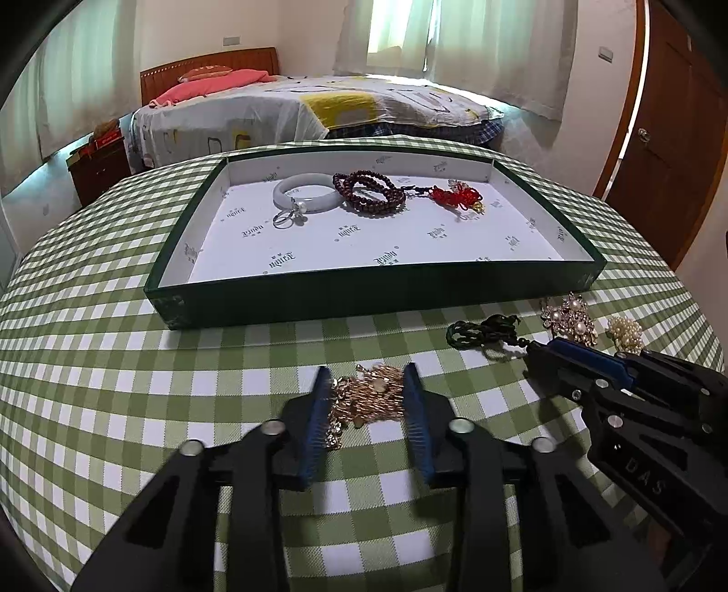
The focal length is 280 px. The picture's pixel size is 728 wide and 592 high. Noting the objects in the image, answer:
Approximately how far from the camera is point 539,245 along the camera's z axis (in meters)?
0.233

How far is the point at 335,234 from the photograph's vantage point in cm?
20.8

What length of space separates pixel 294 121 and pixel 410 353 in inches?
20.97

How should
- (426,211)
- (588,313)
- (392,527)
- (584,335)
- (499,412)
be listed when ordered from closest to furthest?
(392,527) < (499,412) < (584,335) < (588,313) < (426,211)

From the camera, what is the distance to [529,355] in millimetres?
133

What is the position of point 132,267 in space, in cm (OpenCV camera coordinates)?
(-20.0, -3.1, 17.2)

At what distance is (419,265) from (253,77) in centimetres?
230.7

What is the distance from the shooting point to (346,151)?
0.273 m

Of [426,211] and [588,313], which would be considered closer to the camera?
[588,313]

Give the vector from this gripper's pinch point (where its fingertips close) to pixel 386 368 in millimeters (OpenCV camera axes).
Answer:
(10, -3, 6)

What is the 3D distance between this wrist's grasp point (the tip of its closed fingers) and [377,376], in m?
0.005

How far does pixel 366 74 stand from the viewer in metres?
1.492

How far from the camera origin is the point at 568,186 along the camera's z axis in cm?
125.9

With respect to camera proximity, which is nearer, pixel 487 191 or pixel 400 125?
pixel 487 191

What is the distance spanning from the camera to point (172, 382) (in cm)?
11.7

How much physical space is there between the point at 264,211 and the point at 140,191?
0.255 m

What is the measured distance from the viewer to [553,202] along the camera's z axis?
0.336 metres

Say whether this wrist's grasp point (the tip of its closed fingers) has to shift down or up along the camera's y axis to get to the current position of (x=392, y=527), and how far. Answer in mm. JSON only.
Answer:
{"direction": "down", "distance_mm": 55}

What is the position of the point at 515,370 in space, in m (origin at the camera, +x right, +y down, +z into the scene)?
(0.084, 0.037, 0.140)

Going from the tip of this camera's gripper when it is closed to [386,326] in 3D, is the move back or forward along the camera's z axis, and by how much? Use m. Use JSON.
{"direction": "forward", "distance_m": 0.025}

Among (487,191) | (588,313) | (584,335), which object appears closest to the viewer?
(584,335)

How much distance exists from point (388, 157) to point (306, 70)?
2.483 meters

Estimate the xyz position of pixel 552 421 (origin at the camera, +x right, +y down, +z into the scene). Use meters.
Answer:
(0.101, 0.064, 0.118)

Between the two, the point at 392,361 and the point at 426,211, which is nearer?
the point at 392,361

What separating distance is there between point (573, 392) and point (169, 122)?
1450mm

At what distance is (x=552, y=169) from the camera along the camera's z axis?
1277 mm

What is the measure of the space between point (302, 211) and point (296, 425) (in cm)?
18.0
